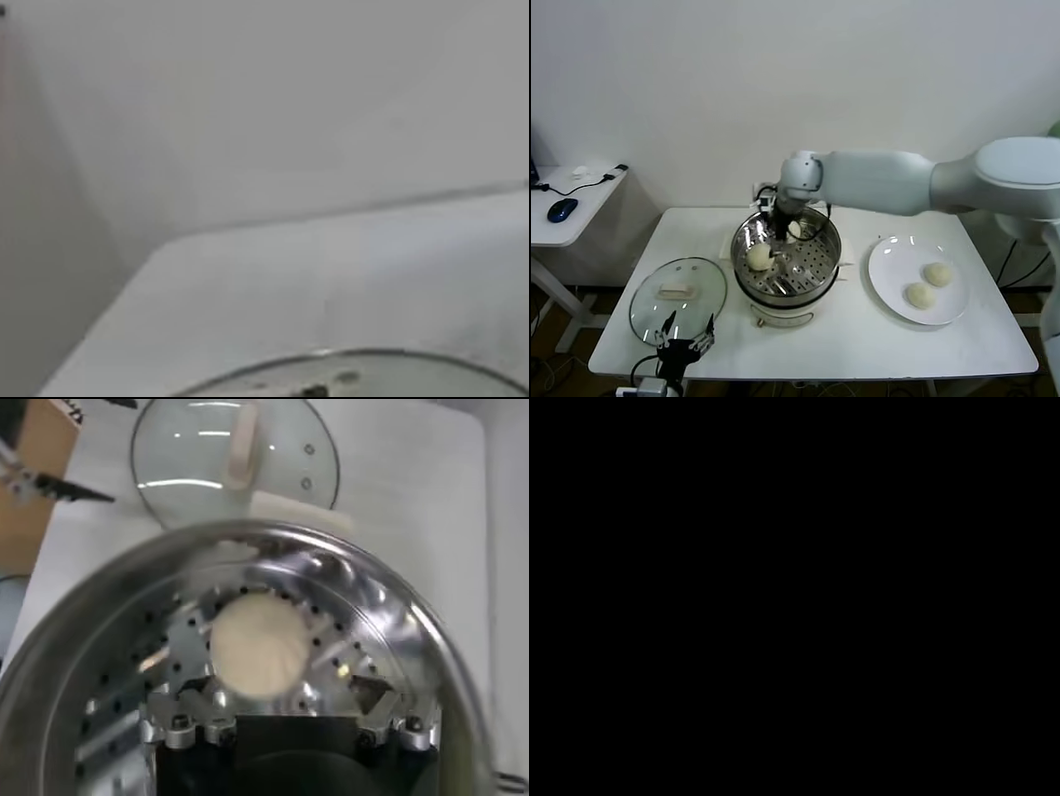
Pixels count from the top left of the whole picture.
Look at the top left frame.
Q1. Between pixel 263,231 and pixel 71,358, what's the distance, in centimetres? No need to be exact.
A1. 20 cm

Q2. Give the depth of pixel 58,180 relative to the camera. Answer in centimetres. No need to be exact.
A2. 79 cm

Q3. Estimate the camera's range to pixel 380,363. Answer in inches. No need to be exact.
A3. 19 in

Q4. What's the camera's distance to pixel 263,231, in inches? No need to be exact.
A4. 29 in

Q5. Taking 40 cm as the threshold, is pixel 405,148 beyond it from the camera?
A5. yes

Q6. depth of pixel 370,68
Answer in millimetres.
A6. 684 mm

